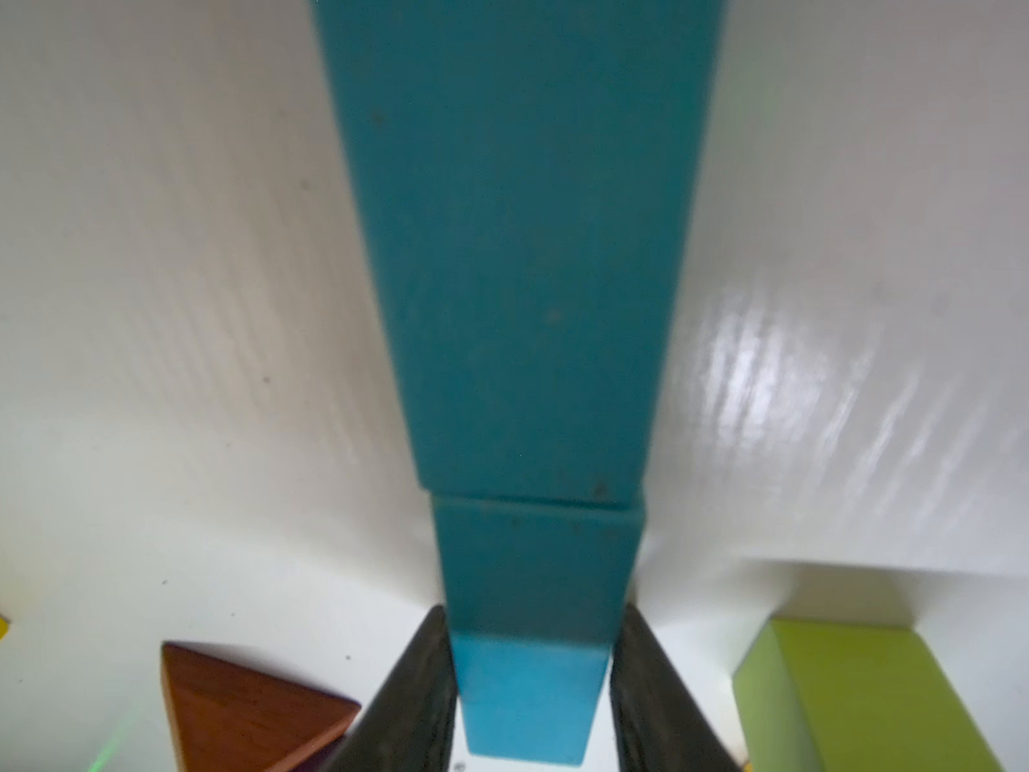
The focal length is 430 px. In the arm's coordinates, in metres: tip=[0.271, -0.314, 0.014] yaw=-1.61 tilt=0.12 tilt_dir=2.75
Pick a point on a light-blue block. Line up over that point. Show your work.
Light-blue block: pixel (530, 695)
Spot straight below the gripper: (535, 628)
Gap right in the picture ≈ 0.000 m
Gap up in the picture ≈ -0.005 m
Picture right, in the arm's axes = (cos(yaw), sin(yaw)) = (cos(-1.61), sin(-1.61)) = (-0.039, -0.999)
Picture up, in the arm's axes = (-sin(yaw), cos(yaw)) = (0.999, -0.039)
Move = gap right * picture right + gap up * picture up = 0.000 * (-0.039, -0.999) + (-0.005) * (0.999, -0.039) = (-0.005, 0.000) m
Target = tip + move = (0.271, -0.314) + (-0.005, 0.000) = (0.266, -0.314) m
Distance to move = sqrt((-0.005)^2 + 0.000^2) = 0.005 m
Lined up before the move (within 0.02 m)? 0.005 < 0.02, so yes
